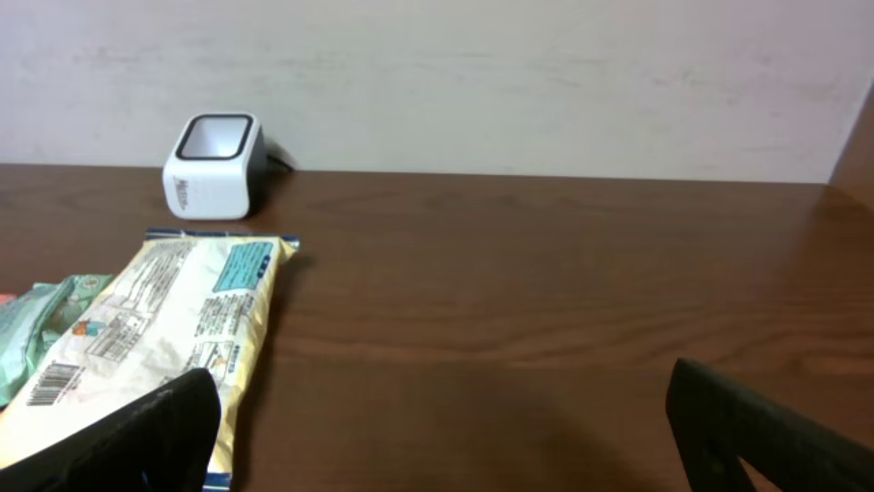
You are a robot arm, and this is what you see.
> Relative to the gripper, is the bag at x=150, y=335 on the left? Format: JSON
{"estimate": true}
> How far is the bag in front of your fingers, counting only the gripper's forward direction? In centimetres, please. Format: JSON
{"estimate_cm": 16.5}
